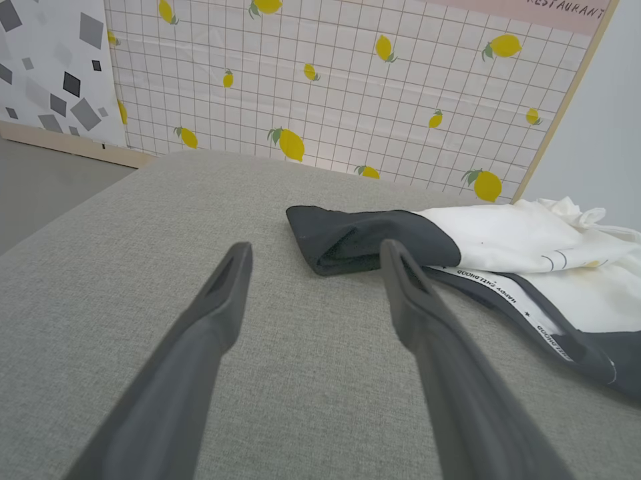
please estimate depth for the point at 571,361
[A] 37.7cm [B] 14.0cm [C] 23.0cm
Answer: [C]
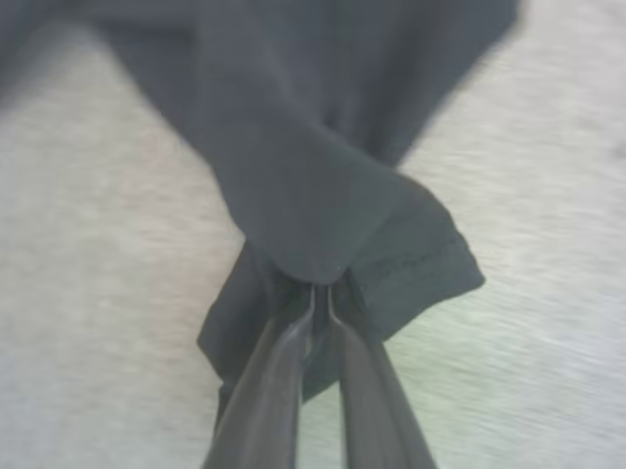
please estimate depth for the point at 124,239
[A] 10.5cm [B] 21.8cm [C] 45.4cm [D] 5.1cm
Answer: [A]
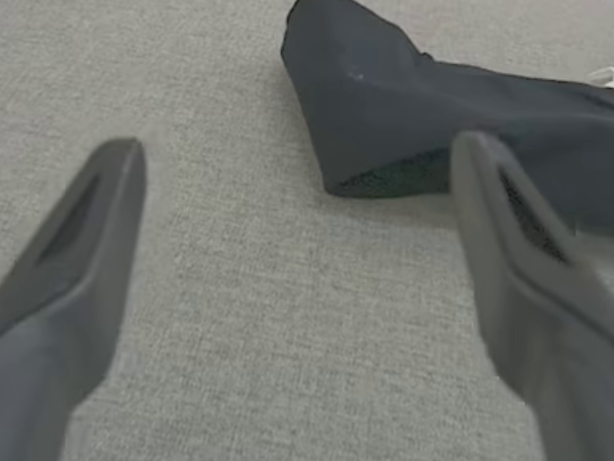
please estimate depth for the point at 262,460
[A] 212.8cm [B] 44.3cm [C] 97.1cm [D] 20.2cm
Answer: [D]
